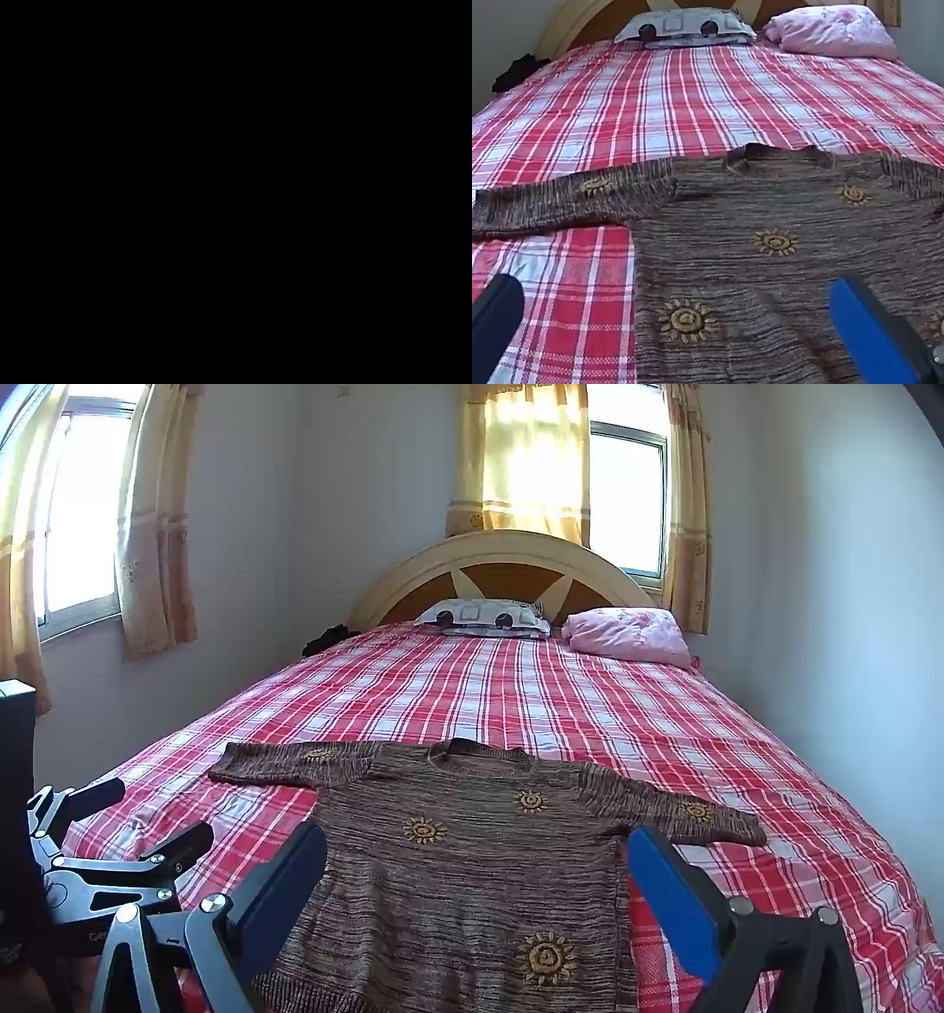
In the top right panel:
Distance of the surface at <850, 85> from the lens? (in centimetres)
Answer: Approximately 101.6 centimetres.
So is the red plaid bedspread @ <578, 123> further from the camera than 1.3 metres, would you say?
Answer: no
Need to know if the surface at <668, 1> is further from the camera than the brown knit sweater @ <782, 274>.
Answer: yes
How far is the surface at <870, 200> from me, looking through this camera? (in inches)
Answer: Depth: 19.4 inches.
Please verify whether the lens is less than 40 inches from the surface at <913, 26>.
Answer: no
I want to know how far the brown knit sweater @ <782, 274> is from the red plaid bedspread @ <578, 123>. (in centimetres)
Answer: About 60.3 centimetres, straight-line.
